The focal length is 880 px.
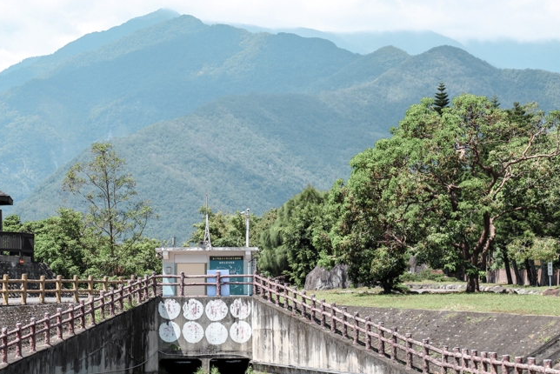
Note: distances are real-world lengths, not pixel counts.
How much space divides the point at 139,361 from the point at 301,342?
639cm

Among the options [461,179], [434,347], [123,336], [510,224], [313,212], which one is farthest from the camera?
[313,212]

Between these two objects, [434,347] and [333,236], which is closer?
[434,347]

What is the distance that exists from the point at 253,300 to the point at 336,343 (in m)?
6.51

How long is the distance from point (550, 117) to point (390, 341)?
102 ft

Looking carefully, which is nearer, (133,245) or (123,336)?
(123,336)

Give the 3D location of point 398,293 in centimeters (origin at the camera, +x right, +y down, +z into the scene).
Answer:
(604, 544, 4533)

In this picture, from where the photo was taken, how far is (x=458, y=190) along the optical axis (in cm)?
4307

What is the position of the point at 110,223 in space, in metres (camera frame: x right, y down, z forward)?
(-12.80, 2.79, 66.21)

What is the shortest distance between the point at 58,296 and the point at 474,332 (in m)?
16.5

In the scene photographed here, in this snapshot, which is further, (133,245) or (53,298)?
(133,245)

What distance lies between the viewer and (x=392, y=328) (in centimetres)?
2909

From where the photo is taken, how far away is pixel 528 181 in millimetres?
42562

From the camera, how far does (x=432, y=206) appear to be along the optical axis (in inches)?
1708

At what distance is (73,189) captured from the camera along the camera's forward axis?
65451mm

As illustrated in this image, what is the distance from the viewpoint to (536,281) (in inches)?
2712

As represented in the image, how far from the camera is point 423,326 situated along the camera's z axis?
28.0 metres

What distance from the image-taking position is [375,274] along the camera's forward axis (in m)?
44.1

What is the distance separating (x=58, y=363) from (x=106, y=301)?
5.03m

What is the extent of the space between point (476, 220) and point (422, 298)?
8142mm

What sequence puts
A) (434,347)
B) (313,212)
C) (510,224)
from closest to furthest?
(434,347) → (510,224) → (313,212)

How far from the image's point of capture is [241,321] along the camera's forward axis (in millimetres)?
33968

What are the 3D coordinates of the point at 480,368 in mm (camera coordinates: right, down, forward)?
(4422, 4011, 19700)
